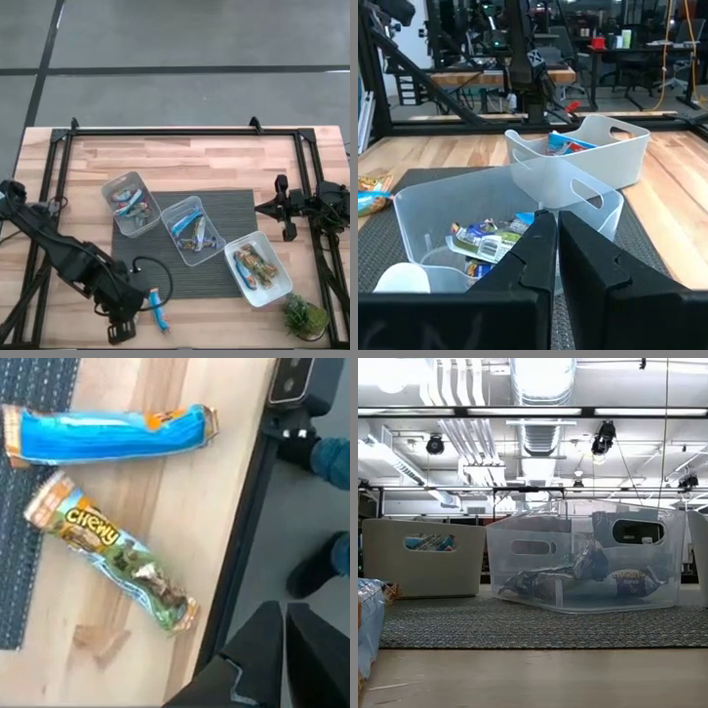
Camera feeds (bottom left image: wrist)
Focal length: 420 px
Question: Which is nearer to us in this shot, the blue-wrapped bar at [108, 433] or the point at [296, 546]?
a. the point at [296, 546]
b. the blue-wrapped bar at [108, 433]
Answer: b

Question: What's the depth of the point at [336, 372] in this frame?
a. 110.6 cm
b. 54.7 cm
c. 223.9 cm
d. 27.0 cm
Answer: d

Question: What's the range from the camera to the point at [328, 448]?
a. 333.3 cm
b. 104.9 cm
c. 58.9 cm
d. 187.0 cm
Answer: b

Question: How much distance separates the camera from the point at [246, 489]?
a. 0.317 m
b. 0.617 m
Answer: a

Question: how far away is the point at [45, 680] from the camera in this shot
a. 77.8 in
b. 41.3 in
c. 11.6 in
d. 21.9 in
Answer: c

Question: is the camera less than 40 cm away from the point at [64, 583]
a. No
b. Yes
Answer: b

